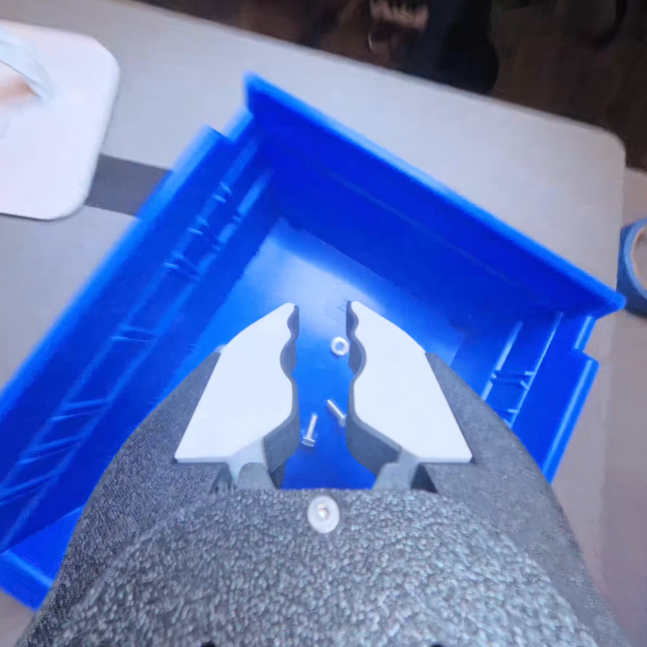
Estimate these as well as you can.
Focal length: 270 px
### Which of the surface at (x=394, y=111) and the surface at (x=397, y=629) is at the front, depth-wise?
The surface at (x=397, y=629).

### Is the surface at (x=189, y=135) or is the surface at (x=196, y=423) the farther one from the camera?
The surface at (x=189, y=135).

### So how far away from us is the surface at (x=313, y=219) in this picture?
Roughly 20.9cm.

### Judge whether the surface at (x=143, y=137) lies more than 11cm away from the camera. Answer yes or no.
Yes.

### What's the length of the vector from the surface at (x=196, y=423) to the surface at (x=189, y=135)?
Roughly 26.7cm.

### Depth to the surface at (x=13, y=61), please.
Roughly 19.8cm.

